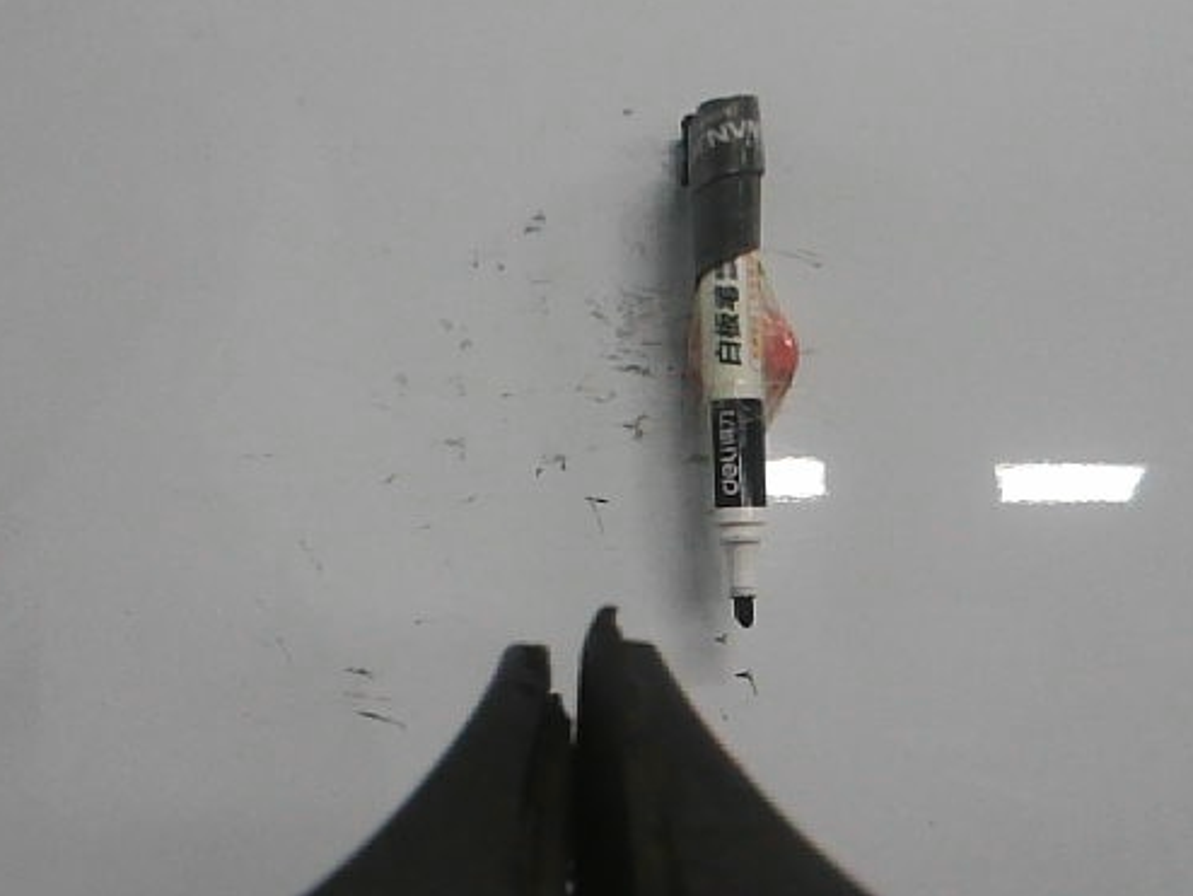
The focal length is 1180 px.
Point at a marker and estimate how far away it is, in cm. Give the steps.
Position in the image: (737, 320)
Endpoints: (696, 367), (796, 354)
Span in the image = √((796 - 696)² + (367 - 354)²) = 101 px
True span ≈ 2.8 cm
Depth = focal length × true span / span in the image = 1180 × 2.8 / 101 = 32.7 cm
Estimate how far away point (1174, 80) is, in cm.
33.0
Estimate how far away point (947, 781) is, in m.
0.318
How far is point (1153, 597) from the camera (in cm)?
31.9
